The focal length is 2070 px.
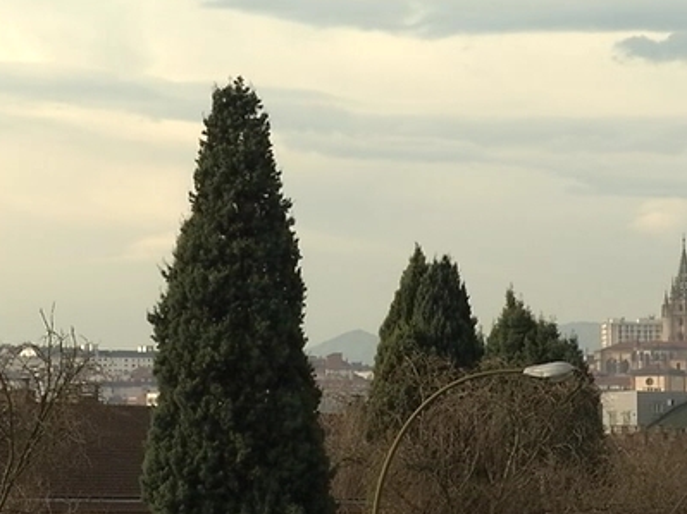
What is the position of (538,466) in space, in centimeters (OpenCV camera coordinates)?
(449, 485, 4805)

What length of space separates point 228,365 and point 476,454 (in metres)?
12.5

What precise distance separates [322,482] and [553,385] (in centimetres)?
1901

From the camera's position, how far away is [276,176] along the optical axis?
36644mm

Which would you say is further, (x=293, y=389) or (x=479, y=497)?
(x=479, y=497)

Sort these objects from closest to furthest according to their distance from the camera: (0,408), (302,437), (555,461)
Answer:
(302,437), (0,408), (555,461)

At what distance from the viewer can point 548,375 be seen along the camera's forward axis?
32.9 m

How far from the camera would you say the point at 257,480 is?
34.9m

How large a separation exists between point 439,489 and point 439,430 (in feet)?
13.3

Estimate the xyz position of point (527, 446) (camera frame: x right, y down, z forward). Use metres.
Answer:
(4.44, 4.56, 50.15)

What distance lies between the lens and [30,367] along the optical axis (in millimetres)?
41195

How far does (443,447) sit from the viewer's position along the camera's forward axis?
45.9m

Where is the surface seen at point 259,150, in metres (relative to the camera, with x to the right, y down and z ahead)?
(-1.49, -1.89, 36.70)

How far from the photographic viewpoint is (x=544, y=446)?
5104cm

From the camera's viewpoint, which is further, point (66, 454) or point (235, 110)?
point (66, 454)

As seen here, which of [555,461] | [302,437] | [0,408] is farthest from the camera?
[555,461]

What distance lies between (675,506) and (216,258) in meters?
16.5

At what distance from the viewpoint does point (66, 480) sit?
173ft

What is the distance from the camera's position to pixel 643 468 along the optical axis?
58011 millimetres

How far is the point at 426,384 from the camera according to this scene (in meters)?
52.4

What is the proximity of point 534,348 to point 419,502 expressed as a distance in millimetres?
22879

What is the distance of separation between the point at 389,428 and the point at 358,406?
2.59 meters

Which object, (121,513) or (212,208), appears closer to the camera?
(212,208)
